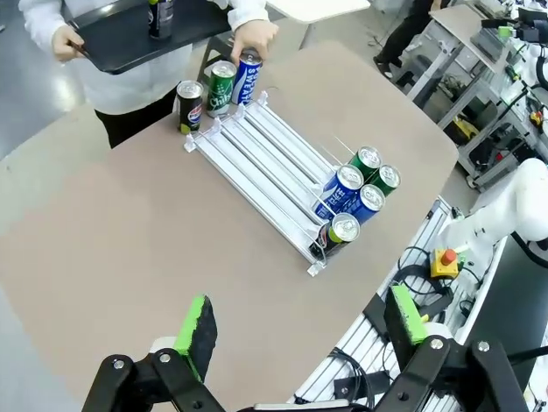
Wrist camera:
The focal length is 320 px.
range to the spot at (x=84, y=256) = 0.506 m.
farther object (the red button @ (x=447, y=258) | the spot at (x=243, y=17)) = The red button @ (x=447, y=258).
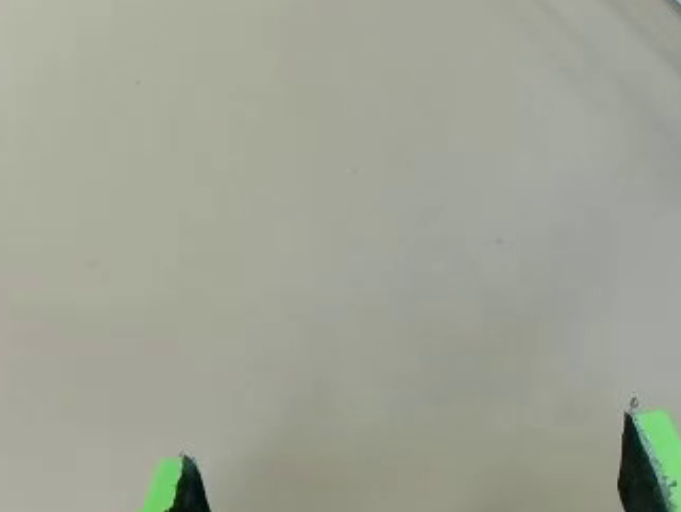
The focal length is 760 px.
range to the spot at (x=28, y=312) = 0.281 m.
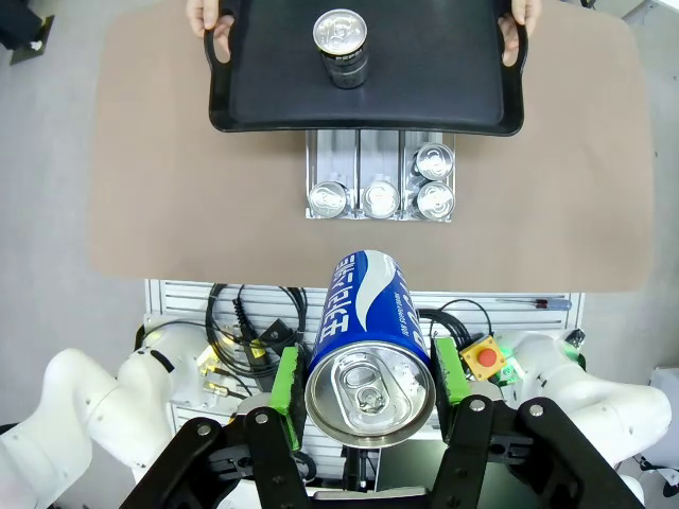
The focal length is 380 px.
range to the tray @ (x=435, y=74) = 0.471 m.
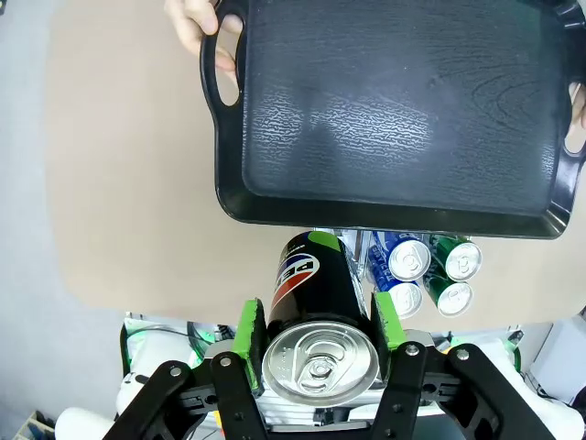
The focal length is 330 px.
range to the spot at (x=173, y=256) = 0.535 m.
